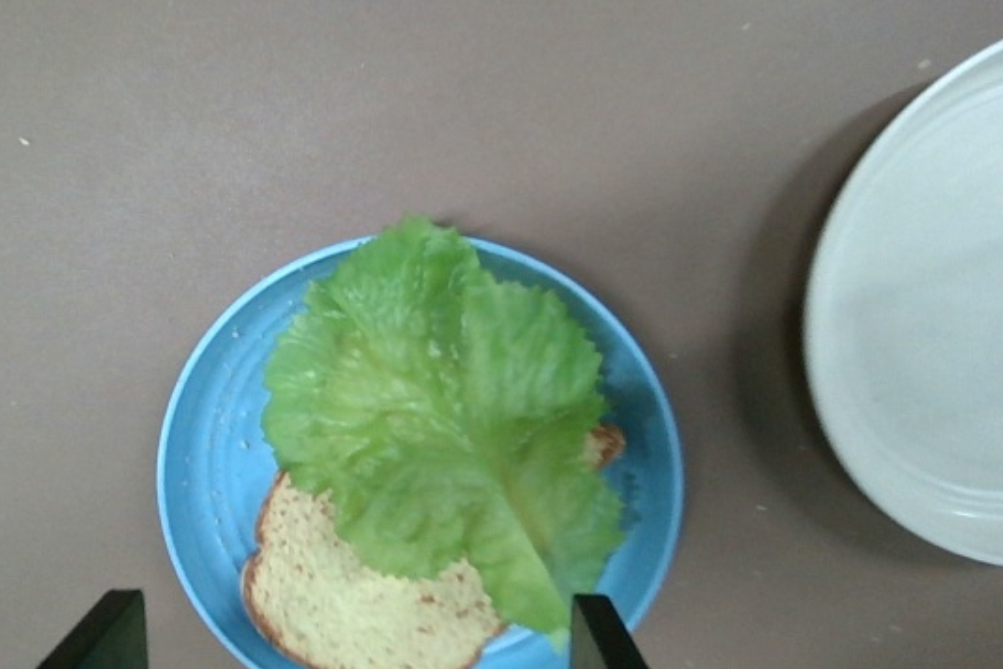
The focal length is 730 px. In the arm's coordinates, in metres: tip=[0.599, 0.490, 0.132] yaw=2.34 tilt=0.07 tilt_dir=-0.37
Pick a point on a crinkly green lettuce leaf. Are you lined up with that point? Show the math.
Crinkly green lettuce leaf: at (437, 420)
Spot straight below the gripper: (396, 479)
Offset right in the picture ≈ 0.015 m
Offset up in the picture ≈ 0.021 m
Picture right, in the arm's axes = (cos(yaw), sin(yaw)) = (cos(2.34), sin(2.34)) = (-0.696, 0.718)
Picture up, in the arm's axes = (-sin(yaw), cos(yaw)) = (-0.718, -0.696)
Move = offset right × picture right + offset up × picture up = 0.015 × (-0.696, 0.718) + 0.021 × (-0.718, -0.696) = (-0.026, -0.004) m
Goal = tip + move = (0.599, 0.490) + (-0.026, -0.004) = (0.573, 0.486) m
Length of the move = √((-0.026)² + (-0.004)²) = 0.026 m
Lined up (within 0.02 m)? 0.026 ≥ 0.02, so no
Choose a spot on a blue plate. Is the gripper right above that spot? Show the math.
Blue plate: at (207, 514)
Spot straight below the gripper: (396, 479)
Offset right in the picture ≈ -0.079 m
Offset up in the picture ≈ -0.024 m
Picture right, in the arm's axes = (cos(yaw), sin(yaw)) = (cos(2.34), sin(2.34)) = (-0.696, 0.718)
Picture up, in the arm's axes = (-sin(yaw), cos(yaw)) = (-0.718, -0.696)
Move = offset right × picture right + offset up × picture up = -0.079 × (-0.696, 0.718) + (-0.024) × (-0.718, -0.696) = (0.072, -0.040) m
Goal = tip + move = (0.599, 0.490) + (0.072, -0.040) = (0.671, 0.450) m
Length of the move = √(0.072² + (-0.040)²) = 0.082 m
Lined up (within 0.02 m)? 0.082 ≥ 0.02, so no
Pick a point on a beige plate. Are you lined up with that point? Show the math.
Beige plate: at (936, 327)
Spot straight below the gripper: (396, 479)
Offset right in the picture ≈ 0.205 m
Offset up in the picture ≈ 0.048 m
Picture right, in the arm's axes = (cos(yaw), sin(yaw)) = (cos(2.34), sin(2.34)) = (-0.696, 0.718)
Picture up, in the arm's axes = (-sin(yaw), cos(yaw)) = (-0.718, -0.696)
Move = offset right × picture right + offset up × picture up = 0.205 × (-0.696, 0.718) + 0.048 × (-0.718, -0.696) = (-0.177, 0.114) m
Goal = tip + move = (0.599, 0.490) + (-0.177, 0.114) = (0.422, 0.604) m
Length of the move = √((-0.177)² + 0.114²) = 0.211 m
Lined up (within 0.02 m)? 0.211 ≥ 0.02, so no
